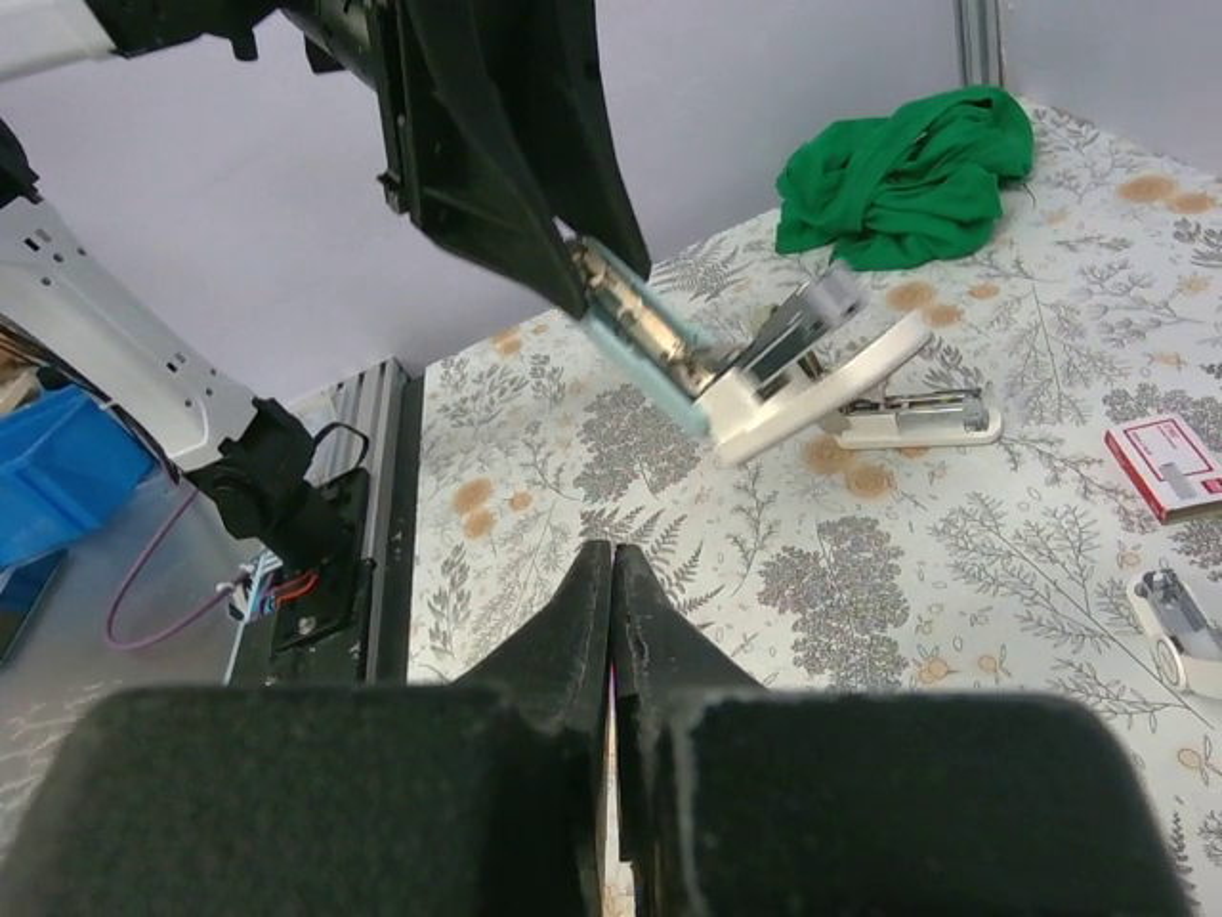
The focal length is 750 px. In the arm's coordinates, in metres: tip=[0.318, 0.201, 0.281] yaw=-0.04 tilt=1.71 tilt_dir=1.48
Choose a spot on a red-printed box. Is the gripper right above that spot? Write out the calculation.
Red-printed box: pixel (1159, 449)
Going straight down, the gripper lands: below the image
Offset right in the image: about 0.226 m
Offset up in the image: about 0.220 m
Image right, in the arm's axes = (cos(yaw), sin(yaw)) = (cos(-0.04), sin(-0.04)) = (0.999, -0.040)
Image up, in the arm's axes = (-sin(yaw), cos(yaw)) = (0.040, 0.999)
Move = offset right * image right + offset up * image up = 0.226 * (0.999, -0.040) + 0.220 * (0.040, 0.999) = (0.235, 0.211) m
Goal = tip + move = (0.318, 0.201) + (0.235, 0.211) = (0.553, 0.412) m
Distance to move = sqrt(0.235^2 + 0.211^2) = 0.316 m
Lined up (within 0.02 m)? 0.316 >= 0.02, so no
